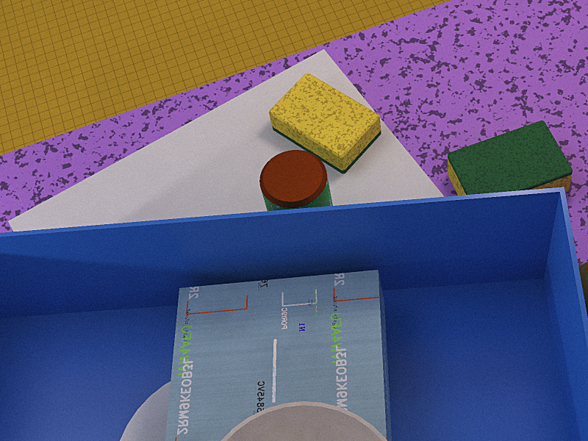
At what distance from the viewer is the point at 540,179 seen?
1.043 meters

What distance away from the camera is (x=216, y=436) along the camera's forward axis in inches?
35.00

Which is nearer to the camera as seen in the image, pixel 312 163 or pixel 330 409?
pixel 330 409

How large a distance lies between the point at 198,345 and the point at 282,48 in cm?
122.0

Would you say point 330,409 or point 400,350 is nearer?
point 330,409

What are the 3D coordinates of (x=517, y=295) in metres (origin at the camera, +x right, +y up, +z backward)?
(0.224, -0.075, -1.021)

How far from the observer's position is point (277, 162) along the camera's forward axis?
3.261 ft

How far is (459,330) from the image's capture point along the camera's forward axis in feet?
3.315

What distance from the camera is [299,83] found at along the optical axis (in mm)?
1150

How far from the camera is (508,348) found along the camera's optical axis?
994 mm

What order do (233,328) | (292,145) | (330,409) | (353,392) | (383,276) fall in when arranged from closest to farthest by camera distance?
(330,409)
(353,392)
(233,328)
(383,276)
(292,145)

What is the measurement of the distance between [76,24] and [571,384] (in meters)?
1.567

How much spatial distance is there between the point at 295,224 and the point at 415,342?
0.617 feet

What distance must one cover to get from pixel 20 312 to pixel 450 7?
61.0 centimetres

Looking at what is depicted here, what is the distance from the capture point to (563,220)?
34.55 inches

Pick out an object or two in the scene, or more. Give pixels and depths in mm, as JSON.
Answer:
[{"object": "sponge", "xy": [325, 123], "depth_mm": 1117}]

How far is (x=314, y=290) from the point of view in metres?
0.963

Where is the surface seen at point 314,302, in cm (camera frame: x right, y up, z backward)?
(1.9, -7.7, -95.6)
